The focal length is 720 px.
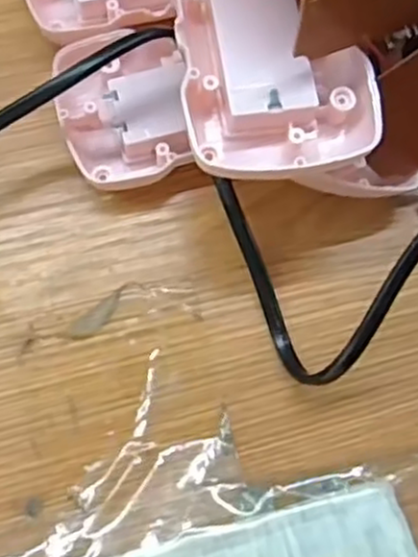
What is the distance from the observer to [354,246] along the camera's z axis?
243 mm

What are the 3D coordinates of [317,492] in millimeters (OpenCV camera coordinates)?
(31, 60, 221)

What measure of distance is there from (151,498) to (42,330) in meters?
0.059

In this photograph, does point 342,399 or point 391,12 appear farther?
point 342,399

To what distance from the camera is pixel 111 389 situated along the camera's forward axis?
0.228 m

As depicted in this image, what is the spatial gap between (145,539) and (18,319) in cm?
7.4

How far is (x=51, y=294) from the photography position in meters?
0.233

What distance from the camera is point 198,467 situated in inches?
8.75

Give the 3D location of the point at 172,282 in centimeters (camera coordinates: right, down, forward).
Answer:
(-1.2, 0.1, 23.6)

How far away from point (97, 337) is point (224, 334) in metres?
0.040

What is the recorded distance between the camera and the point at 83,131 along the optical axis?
0.802ft

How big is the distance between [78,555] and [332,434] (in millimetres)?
80

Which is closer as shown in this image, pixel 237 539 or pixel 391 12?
pixel 391 12

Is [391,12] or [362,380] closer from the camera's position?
[391,12]

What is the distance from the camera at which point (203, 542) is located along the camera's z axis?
0.702 feet

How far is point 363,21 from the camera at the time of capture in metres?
0.191

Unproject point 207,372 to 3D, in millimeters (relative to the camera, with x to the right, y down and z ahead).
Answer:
(-1, 28, 230)

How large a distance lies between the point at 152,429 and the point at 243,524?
1.45 inches

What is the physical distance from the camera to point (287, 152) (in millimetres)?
208

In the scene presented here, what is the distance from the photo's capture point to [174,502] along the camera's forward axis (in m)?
0.218

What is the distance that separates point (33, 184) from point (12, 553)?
0.361 ft
